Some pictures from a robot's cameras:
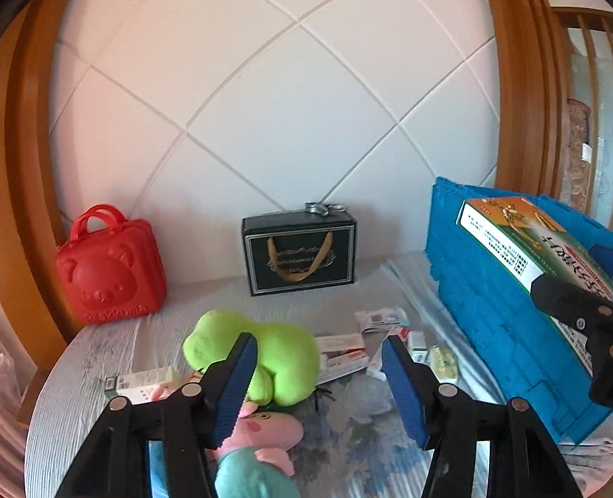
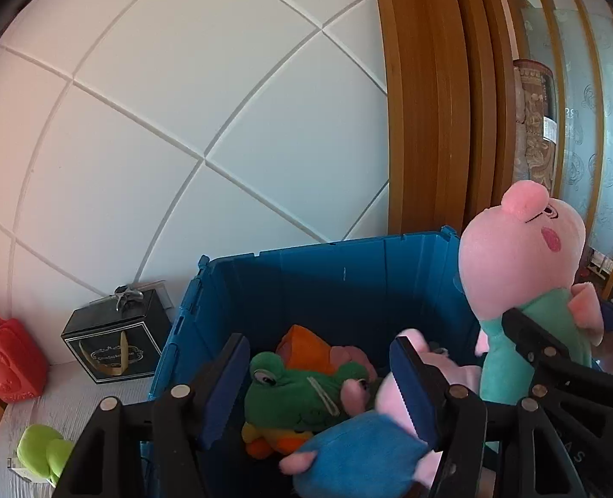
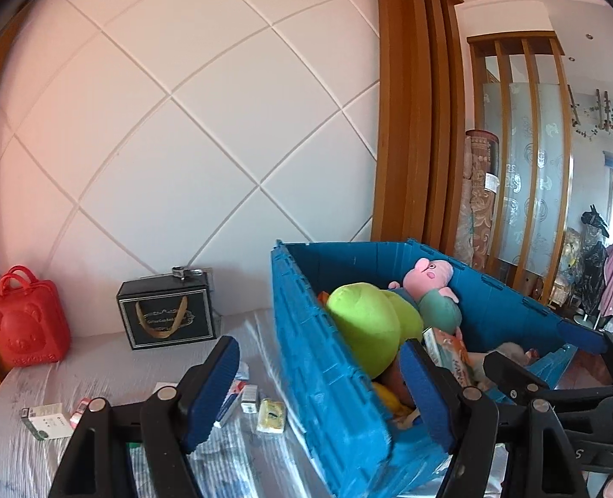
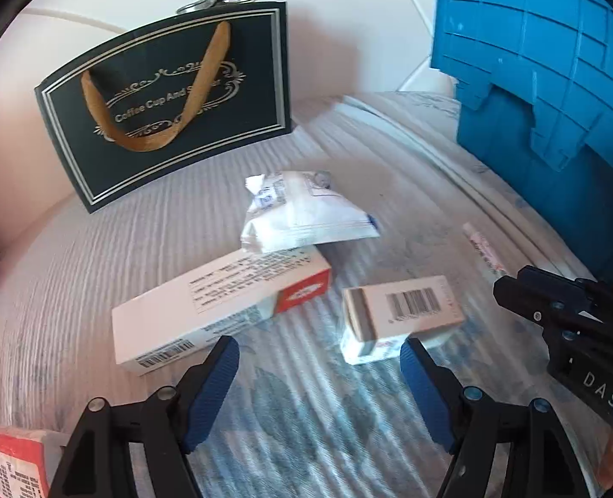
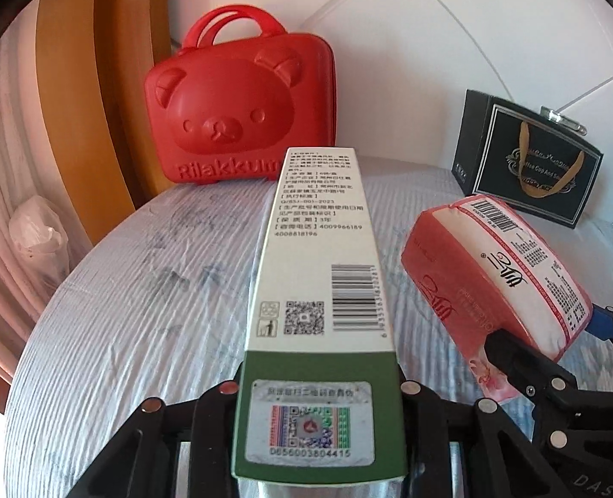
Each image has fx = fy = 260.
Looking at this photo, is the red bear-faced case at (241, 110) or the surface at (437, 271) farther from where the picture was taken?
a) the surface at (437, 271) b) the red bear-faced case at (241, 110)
b
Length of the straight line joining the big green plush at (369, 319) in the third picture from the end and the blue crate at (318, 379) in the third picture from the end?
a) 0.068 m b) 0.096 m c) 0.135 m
b
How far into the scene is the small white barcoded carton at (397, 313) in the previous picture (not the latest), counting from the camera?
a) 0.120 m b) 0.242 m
a
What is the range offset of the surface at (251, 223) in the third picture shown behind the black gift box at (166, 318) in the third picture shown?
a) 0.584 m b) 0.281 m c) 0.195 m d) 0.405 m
c
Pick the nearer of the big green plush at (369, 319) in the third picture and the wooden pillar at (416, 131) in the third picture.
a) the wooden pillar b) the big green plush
b
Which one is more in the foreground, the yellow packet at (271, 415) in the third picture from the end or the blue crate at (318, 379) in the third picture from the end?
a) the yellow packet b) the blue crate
b
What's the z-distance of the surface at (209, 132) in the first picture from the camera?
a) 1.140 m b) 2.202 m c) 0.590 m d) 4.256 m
c
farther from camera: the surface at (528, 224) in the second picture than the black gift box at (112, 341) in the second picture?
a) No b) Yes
a
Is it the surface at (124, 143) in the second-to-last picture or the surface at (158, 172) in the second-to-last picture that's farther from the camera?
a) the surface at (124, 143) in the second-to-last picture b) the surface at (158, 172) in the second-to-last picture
b
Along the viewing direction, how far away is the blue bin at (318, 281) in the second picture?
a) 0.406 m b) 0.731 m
a
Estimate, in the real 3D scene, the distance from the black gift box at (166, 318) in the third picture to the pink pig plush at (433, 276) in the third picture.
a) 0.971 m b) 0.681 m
b
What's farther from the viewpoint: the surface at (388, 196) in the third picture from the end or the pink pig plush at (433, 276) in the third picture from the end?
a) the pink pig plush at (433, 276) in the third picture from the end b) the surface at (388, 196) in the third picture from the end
b
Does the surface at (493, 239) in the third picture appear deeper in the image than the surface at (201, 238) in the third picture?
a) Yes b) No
a
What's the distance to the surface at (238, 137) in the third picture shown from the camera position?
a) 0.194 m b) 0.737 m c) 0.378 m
b
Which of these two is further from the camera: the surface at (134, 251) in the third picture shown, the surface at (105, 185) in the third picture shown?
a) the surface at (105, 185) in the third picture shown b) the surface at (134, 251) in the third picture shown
b
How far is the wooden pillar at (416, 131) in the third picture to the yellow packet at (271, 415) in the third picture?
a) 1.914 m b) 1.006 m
b
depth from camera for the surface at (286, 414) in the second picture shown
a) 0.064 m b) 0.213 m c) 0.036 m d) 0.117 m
b
